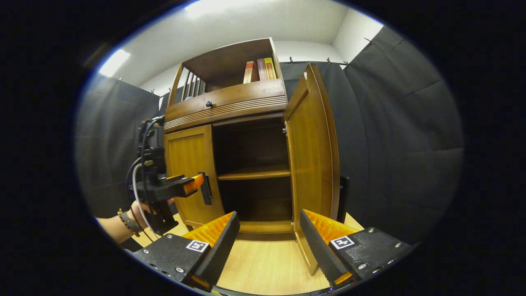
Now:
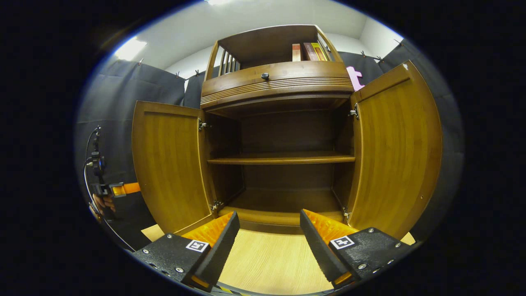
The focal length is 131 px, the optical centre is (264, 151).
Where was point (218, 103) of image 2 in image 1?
[176, 129]
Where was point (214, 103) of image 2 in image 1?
[174, 129]
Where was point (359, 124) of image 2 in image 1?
[288, 142]
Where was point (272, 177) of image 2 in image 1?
[235, 190]
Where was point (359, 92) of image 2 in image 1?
[286, 110]
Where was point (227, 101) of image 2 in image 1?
[183, 127]
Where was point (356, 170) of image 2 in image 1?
[291, 184]
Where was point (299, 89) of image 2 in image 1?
[235, 113]
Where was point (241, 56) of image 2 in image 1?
[205, 76]
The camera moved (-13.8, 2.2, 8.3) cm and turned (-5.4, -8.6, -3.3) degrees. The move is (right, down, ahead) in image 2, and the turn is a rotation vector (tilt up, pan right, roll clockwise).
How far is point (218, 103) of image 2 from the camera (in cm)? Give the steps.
In image 1: (176, 129)
Lens distortion: too large to triangulate
Estimated depth: about 45.2 cm
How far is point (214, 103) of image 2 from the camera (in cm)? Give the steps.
In image 1: (174, 129)
Lens distortion: too large to triangulate
Estimated depth: about 45.6 cm
